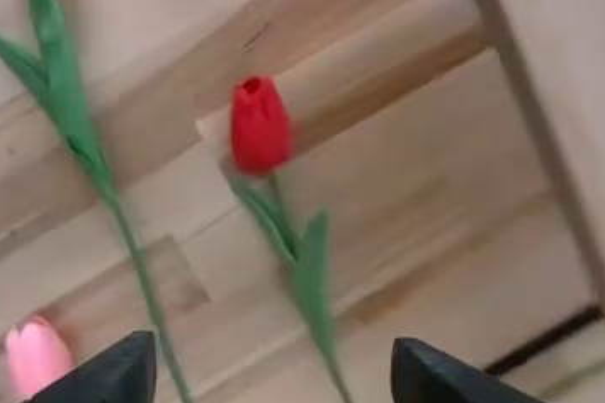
If you read the image row by row starting at the top edge, which of the bloom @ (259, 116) or the green leaf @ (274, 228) comes up first?
=> The bloom.
If your eyes travel up the frame, which of the bloom or the green leaf is the final one they meet?
=> The bloom.
